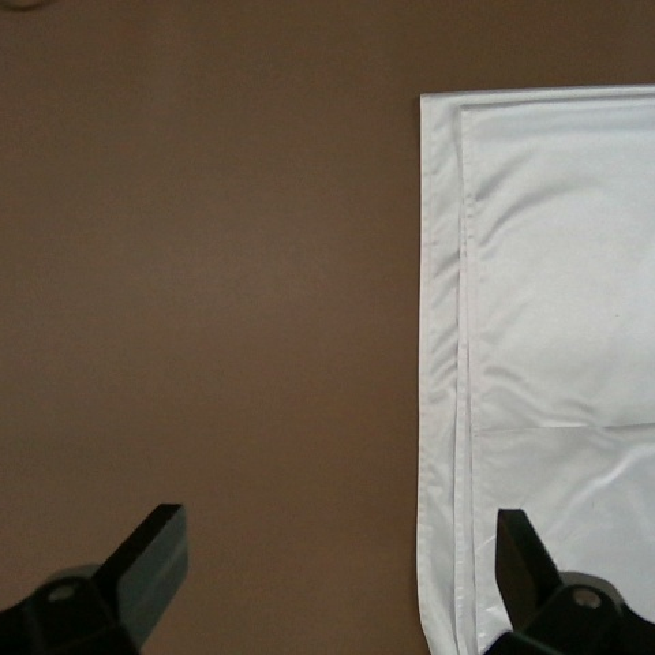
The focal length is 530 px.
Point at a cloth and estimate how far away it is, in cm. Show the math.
Pixel: (614, 292)
Opposite edges: (612, 89), (612, 580)
Apparent size = 580 - 89 = 491 px
Physical size ≈ 54.0 cm
Depth = focal length * physical size / apparent size = 530 * 54.0 / 491 = 58.3 cm
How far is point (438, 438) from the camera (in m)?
0.595
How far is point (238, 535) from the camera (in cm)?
61.9
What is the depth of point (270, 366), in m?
0.605
